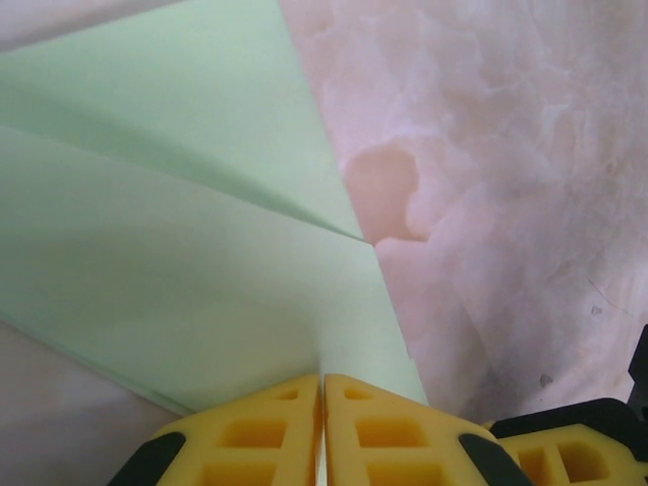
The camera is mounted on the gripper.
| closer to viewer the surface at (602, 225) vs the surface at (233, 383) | surface at (233, 383) |
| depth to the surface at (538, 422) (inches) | 4.3 |
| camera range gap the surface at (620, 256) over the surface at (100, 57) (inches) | 5.8 |
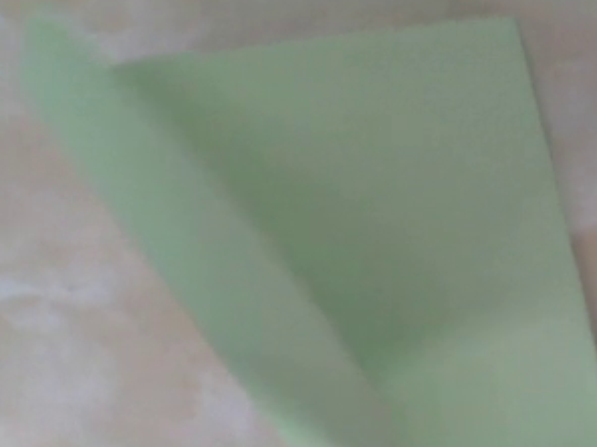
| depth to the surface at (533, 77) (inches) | 5.3 |
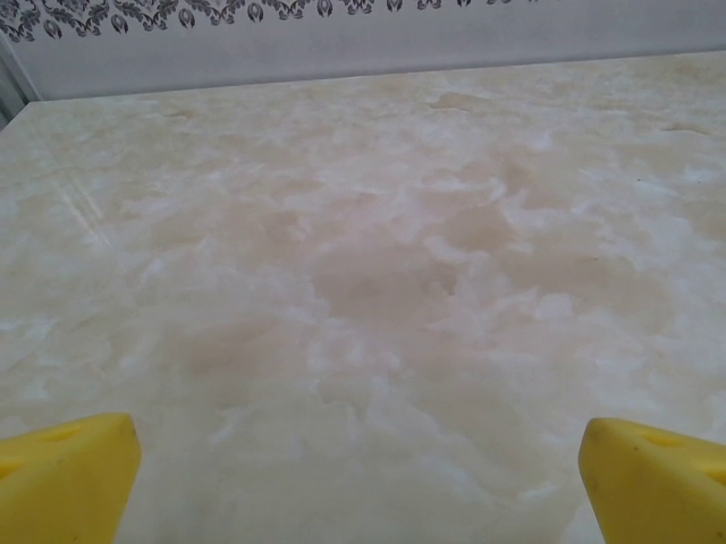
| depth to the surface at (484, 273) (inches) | 8.9 |
